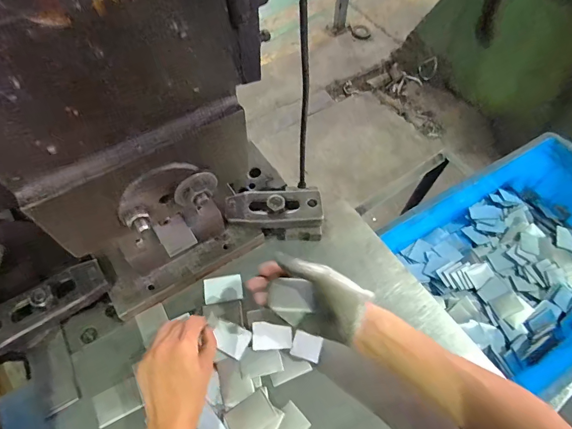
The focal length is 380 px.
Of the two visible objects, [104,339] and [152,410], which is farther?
[104,339]

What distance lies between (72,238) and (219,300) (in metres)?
0.195

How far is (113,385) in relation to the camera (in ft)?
1.406

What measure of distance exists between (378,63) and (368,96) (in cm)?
24.4

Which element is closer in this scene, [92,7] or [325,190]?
[92,7]

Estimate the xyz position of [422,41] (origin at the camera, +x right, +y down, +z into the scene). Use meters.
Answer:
(0.711, -0.903, 1.956)

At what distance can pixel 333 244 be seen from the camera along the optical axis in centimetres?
52.8

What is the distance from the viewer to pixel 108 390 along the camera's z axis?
426 millimetres

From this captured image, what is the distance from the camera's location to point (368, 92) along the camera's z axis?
192.5 cm

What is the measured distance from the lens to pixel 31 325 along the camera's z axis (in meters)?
0.425

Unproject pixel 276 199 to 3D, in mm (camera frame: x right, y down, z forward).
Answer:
(-13, -21, 510)

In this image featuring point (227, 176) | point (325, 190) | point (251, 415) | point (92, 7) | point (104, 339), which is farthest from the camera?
point (325, 190)

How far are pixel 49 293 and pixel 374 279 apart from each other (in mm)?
397

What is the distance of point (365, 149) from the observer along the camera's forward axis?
1.627m

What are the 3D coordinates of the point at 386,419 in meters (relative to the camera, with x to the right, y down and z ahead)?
(0.112, 0.227, 0.416)

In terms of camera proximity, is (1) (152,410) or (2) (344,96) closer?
(1) (152,410)

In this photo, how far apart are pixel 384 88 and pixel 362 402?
1.806 metres

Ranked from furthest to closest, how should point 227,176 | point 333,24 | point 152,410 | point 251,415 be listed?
point 333,24 → point 227,176 → point 251,415 → point 152,410

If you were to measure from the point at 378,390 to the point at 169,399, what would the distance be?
22.9cm

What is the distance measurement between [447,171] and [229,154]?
1.928 ft

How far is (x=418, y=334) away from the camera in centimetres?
35.8

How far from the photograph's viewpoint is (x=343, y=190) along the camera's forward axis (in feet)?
5.076

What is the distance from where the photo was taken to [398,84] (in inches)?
76.74
